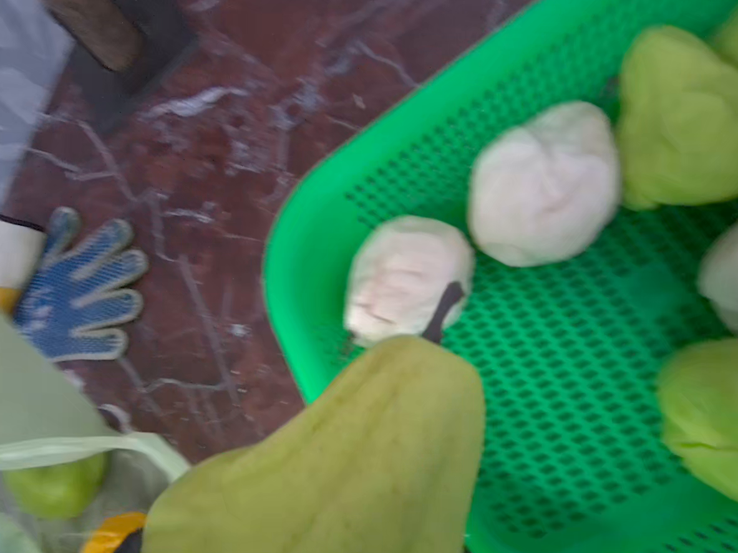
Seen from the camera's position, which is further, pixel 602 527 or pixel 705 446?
pixel 602 527

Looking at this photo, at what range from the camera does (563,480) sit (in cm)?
26.2

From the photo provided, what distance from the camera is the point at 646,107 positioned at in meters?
0.256

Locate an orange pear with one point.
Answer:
(108, 538)

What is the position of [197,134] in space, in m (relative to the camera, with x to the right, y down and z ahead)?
(-0.169, -0.128, 0.394)

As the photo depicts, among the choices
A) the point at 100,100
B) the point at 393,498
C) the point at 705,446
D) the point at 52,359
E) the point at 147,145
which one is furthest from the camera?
the point at 100,100

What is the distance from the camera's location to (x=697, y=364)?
22.6 centimetres

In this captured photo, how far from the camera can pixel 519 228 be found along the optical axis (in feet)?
0.816

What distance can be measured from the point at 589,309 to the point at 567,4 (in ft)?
0.506

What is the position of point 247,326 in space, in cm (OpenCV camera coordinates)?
(-10.1, 3.9, 33.1)

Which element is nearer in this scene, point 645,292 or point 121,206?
point 645,292

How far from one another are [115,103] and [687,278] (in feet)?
1.673

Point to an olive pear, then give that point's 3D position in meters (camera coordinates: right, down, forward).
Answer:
(314, 517), at (-0.011, 0.042, 0.075)

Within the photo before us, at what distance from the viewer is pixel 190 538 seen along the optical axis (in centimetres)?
7.2

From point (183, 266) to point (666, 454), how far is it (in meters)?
0.357

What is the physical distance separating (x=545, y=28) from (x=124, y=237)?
355 millimetres

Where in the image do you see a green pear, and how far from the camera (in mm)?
[57,484], 271 mm

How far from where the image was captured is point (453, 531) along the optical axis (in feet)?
0.276

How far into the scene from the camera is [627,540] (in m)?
0.241

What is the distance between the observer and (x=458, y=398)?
0.098 m
